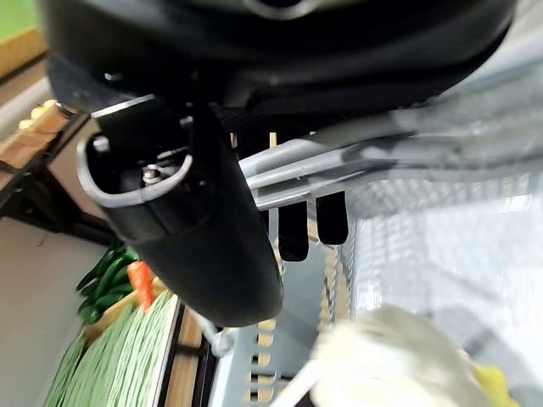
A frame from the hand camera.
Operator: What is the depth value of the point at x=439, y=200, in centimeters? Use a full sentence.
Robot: The depth of the point at x=439, y=200 is 30.4 centimeters.
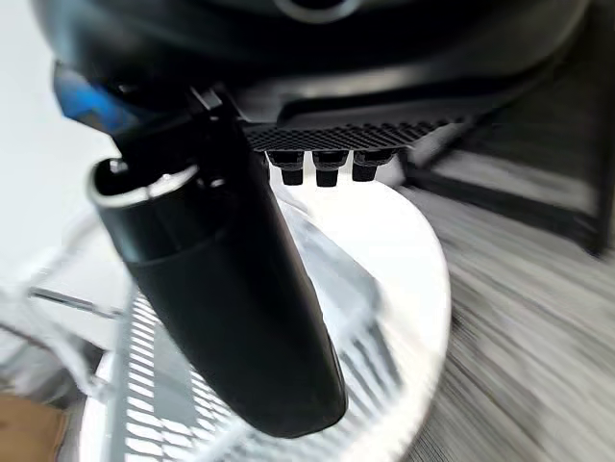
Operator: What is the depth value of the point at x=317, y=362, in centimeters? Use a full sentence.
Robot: The depth of the point at x=317, y=362 is 8.5 centimeters.
